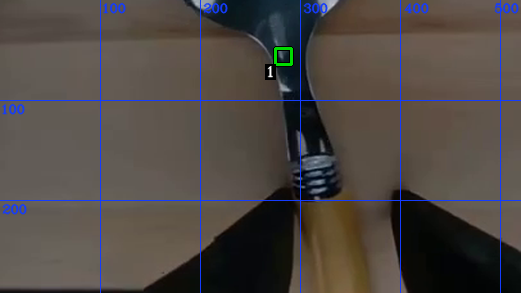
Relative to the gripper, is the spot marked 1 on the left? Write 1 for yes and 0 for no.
1
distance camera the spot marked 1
3.5 in
